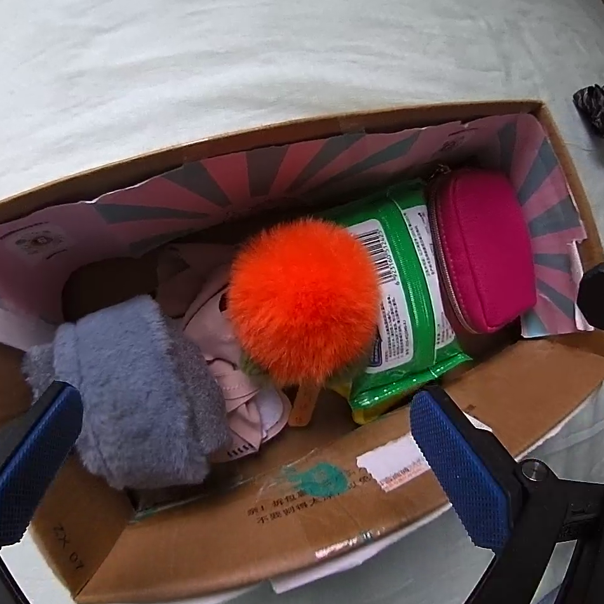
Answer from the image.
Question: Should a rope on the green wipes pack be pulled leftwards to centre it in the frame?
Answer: yes

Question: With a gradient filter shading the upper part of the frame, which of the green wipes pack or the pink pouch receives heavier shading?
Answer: the pink pouch

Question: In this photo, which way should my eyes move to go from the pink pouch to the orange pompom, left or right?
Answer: left

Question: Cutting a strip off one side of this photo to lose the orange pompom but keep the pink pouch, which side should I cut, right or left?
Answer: left

